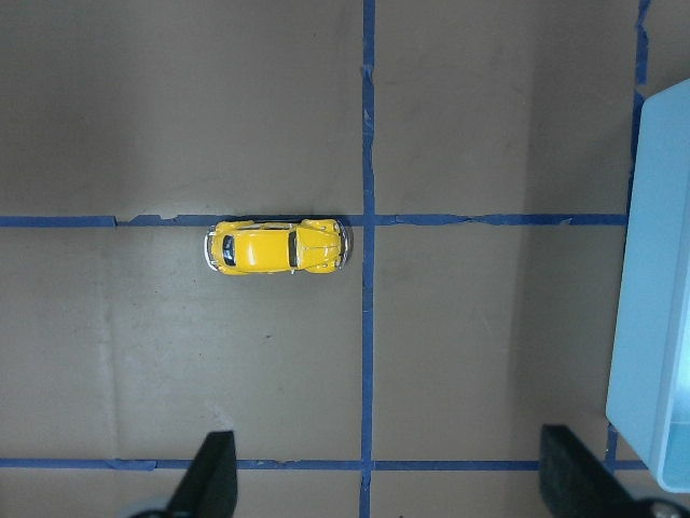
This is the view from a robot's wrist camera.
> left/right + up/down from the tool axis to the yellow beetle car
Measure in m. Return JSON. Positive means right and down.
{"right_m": -0.042, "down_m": -0.039}
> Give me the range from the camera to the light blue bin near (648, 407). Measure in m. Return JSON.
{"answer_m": 0.396}
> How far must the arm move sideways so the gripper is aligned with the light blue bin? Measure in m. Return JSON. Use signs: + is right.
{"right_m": 0.226}
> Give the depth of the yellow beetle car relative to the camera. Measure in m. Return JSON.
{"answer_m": 0.427}
